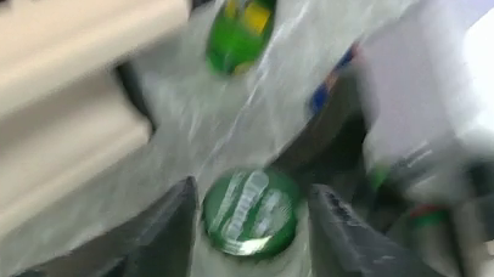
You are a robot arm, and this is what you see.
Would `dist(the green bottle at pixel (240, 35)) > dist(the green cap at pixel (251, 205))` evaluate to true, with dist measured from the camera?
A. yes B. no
A
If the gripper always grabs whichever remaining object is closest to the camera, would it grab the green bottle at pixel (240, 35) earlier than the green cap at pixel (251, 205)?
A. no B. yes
A
